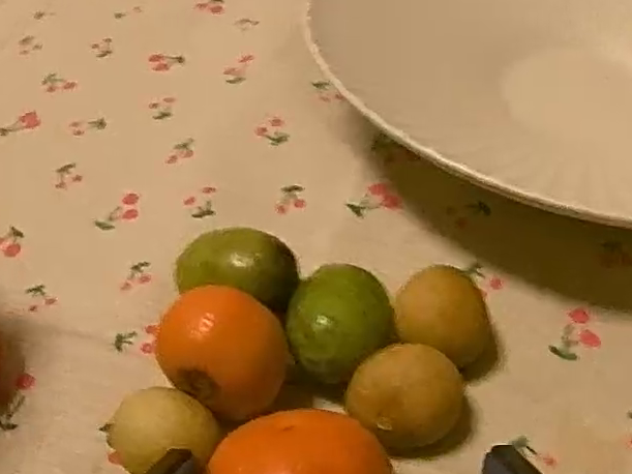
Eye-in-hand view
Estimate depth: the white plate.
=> About 29.9 centimetres.
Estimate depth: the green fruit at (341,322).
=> About 19.5 centimetres.
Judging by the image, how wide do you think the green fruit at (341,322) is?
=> About 3.0 centimetres.
